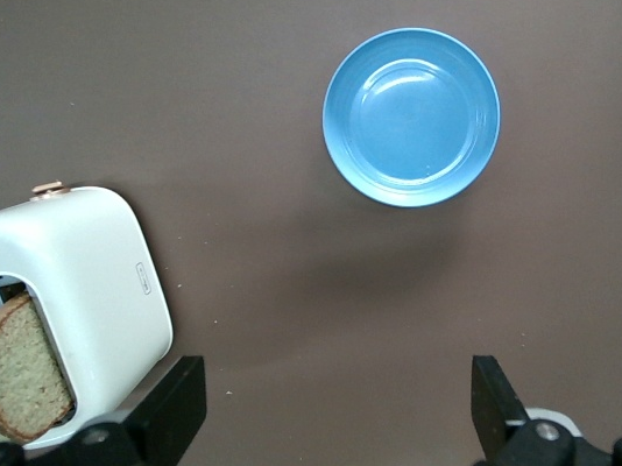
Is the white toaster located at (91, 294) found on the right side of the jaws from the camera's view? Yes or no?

no

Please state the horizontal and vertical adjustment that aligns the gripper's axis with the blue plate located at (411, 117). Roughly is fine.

Go 6 centimetres to the right and 12 centimetres up.

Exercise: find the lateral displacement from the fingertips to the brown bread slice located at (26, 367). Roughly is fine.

28 centimetres to the left, approximately.

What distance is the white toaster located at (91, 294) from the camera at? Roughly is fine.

Roughly 43 centimetres.

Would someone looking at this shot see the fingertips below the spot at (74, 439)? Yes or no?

No.

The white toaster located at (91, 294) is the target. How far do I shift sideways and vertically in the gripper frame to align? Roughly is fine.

To line the gripper up with the white toaster located at (91, 294) in its own frame, it should move 26 centimetres to the left and 6 centimetres down.

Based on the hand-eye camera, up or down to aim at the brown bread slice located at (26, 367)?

It has to go down to point at the brown bread slice located at (26, 367).

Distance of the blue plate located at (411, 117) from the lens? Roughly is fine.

The blue plate located at (411, 117) sits about 52 centimetres away.

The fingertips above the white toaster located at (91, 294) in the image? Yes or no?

No.

